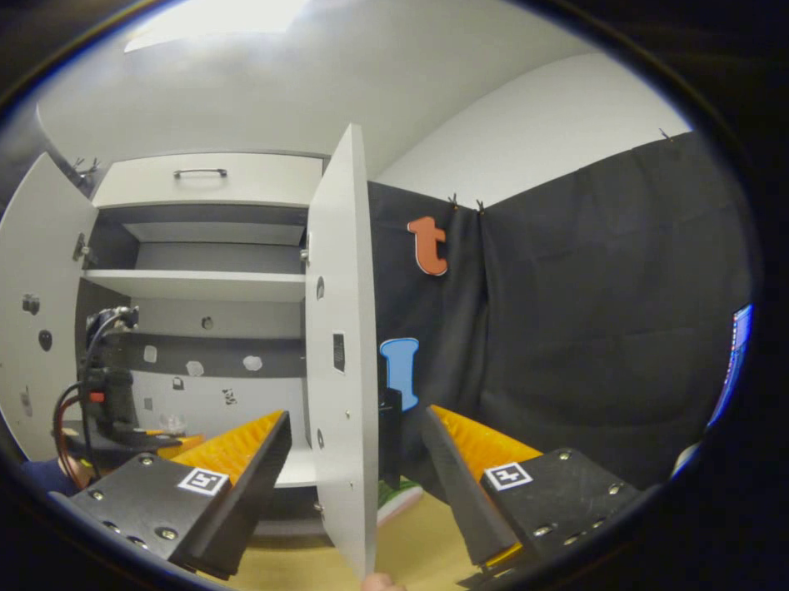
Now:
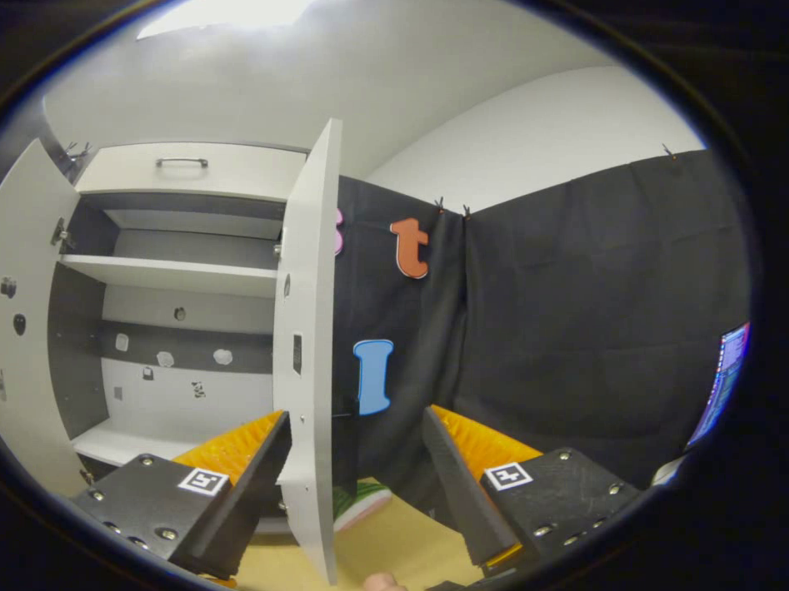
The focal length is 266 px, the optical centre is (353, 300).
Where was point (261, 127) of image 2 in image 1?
[267, 135]
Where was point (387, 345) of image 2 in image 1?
[413, 343]
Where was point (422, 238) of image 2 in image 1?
[440, 235]
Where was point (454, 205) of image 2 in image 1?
[467, 200]
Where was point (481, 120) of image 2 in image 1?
[484, 114]
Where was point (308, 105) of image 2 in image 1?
[312, 110]
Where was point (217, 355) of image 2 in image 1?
[247, 361]
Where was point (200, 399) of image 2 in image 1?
[231, 406]
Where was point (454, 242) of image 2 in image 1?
[471, 238]
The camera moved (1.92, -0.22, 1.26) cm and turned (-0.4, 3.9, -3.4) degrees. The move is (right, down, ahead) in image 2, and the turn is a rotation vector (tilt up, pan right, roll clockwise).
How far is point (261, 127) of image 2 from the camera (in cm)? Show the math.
Same point in image 1: (267, 135)
Lens distortion: too large to triangulate
Estimated depth: about 148.2 cm
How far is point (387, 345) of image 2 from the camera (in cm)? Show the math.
Same point in image 1: (413, 343)
Lens distortion: small
Without the rotation = (413, 343) rotated by (0.4, -3.9, 3.4) degrees = (392, 343)
Disparity in x = 392 - 387 = 5 px, too small to triangulate
Estimated depth: about 97.0 cm
